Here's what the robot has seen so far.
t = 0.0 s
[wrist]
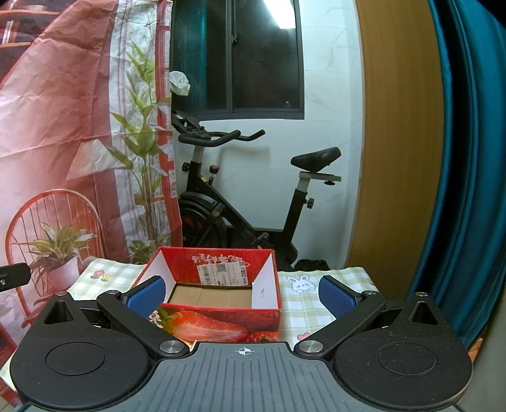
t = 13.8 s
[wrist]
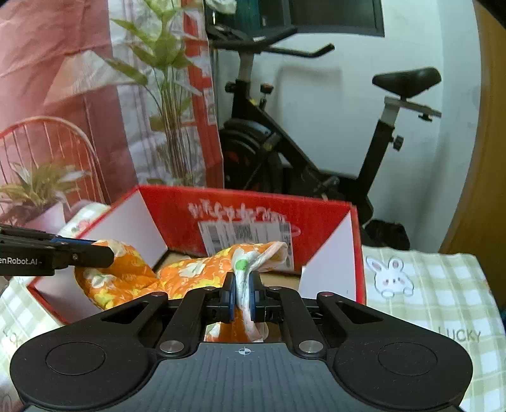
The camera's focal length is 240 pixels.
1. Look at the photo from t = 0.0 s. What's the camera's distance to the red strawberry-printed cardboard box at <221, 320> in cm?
~41.3 cm
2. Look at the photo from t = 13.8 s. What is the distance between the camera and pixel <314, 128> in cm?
~106.4 cm
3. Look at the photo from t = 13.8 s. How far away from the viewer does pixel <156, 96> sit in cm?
~66.0 cm
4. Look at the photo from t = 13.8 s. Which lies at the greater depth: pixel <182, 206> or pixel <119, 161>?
pixel <119, 161>
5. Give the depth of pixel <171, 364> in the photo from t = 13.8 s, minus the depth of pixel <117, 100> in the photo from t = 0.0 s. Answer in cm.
-71.0 cm
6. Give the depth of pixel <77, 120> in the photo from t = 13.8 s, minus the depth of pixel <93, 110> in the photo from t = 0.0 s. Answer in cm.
-18.1 cm
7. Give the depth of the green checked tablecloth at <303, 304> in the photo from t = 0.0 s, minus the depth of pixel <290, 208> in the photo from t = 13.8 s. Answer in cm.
31.5 cm
